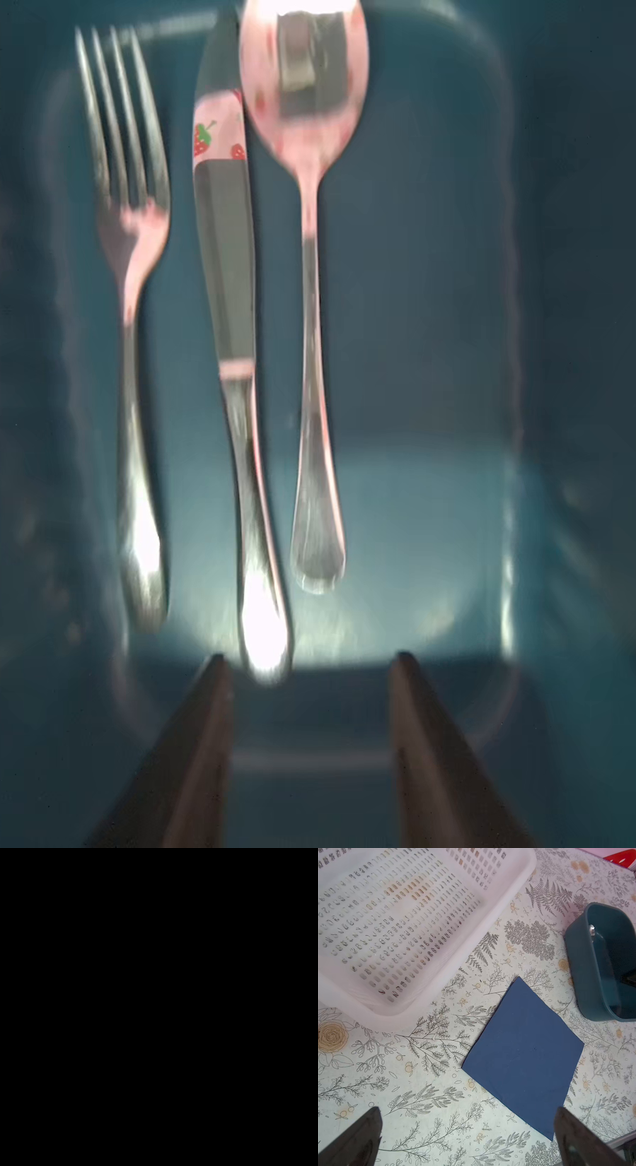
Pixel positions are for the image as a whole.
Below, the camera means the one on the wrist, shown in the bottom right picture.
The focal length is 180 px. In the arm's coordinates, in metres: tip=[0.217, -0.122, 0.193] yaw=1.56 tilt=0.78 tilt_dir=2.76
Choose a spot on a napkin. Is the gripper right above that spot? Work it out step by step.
Napkin: at (522, 1057)
Going straight down, the gripper lands at: (425, 1083)
Offset right in the picture ≈ 0.171 m
Offset up in the picture ≈ 0.035 m
Picture right, in the arm's axes = (cos(yaw), sin(yaw)) = (cos(1.56), sin(1.56)) = (0.011, 1.000)
Picture up, in the arm's axes = (-sin(yaw), cos(yaw)) = (-1.000, 0.011)
Move = offset right · picture right + offset up · picture up = 0.171 · (0.011, 1.000) + 0.035 · (-1.000, 0.011) = (-0.033, 0.171) m
Target = tip + move = (0.217, -0.122) + (-0.033, 0.171) = (0.184, 0.049) m
Length of the move = √((-0.033)² + 0.171²) = 0.174 m
Lined up (within 0.02 m)? 0.174 ≥ 0.02, so no
